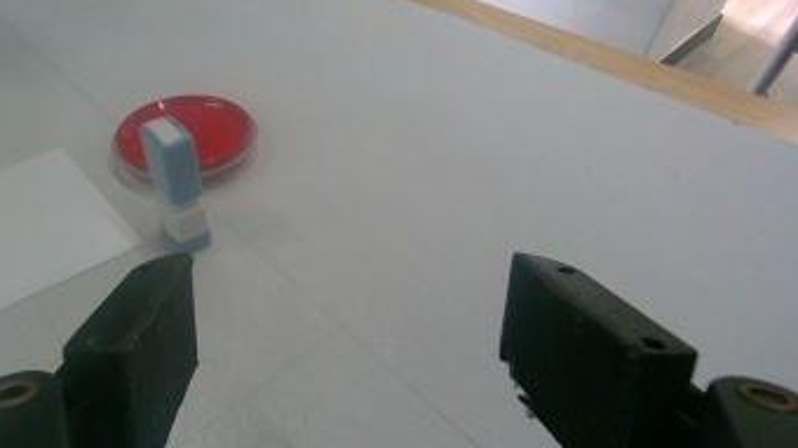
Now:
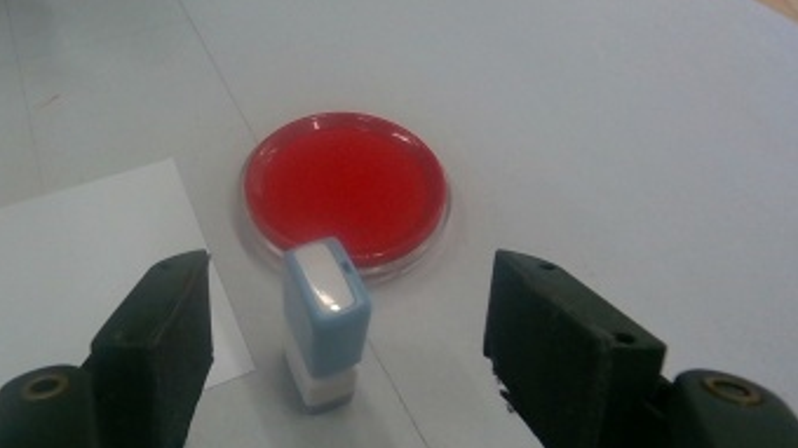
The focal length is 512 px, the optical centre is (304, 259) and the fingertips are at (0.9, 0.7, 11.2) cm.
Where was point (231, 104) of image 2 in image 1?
[96, 110]
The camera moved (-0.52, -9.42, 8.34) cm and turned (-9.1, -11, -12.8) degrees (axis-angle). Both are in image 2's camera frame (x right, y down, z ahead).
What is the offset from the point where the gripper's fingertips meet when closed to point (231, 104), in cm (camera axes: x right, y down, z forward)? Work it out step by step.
Match in image 1: (96, 110)
Lens distortion: small
With the camera's turn undone = (96, 110) rotated by (9.1, 11, 12.8) degrees = (240, -6)
Shift in y = -6 − 104 = -110 px
Pixels from centre = -6 − 259 = -265 px
Depth = (focal length × move down − pixels from centre × move ahead) / shift = (512 × (-9.42) − (-265) × 8.34) / (-110) = (-4823.04 − (-2210.1)) / (-110) = -2612.94 / (-110) = 23.8 cm
Right of the camera = (x − centre x) × depth / focal length = (231 − 304) × 23.8 / 512 = -3.4 cm
Down from the camera = (y − centre y) × depth / focal length = (104 − 259) × 23.8 / 512 = -7.2 cm
Offset = (right, down, depth) − fingertips = (-3.4, -7.2, 23.8) − (0.9, 0.7, 11.2) = (-4.3, -7.9, 12.6) cm
Between the fingers? no
